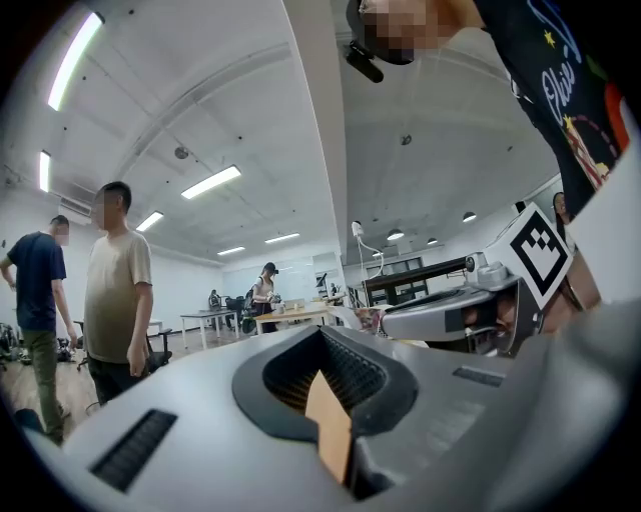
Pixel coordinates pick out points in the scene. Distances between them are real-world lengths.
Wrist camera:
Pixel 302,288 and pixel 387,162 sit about 474 cm from each other.
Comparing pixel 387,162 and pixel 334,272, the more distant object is pixel 334,272.
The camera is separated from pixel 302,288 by 549 cm.
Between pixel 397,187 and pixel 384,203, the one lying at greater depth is pixel 384,203.
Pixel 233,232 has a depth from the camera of 536 cm.
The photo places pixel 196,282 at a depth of 473 cm.
